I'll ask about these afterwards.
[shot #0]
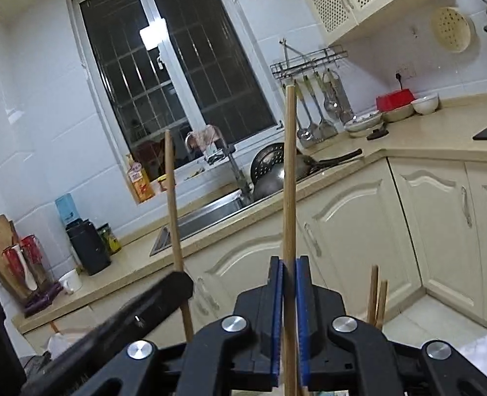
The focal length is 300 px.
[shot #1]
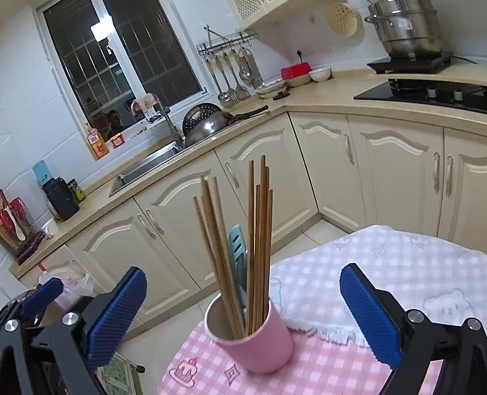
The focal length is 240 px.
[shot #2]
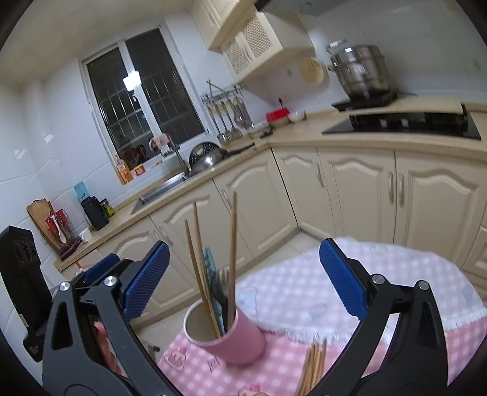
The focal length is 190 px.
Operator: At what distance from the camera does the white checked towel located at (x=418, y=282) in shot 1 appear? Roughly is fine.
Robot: Approximately 0.3 m
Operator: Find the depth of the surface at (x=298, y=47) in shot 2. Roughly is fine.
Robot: Approximately 1.0 m
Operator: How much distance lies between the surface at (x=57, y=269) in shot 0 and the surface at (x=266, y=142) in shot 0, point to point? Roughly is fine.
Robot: Approximately 1.3 m
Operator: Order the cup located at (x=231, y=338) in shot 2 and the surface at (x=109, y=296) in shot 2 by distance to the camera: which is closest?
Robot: The surface at (x=109, y=296) in shot 2
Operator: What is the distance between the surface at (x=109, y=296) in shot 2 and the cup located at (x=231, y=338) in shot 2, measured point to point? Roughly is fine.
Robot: Approximately 0.2 m
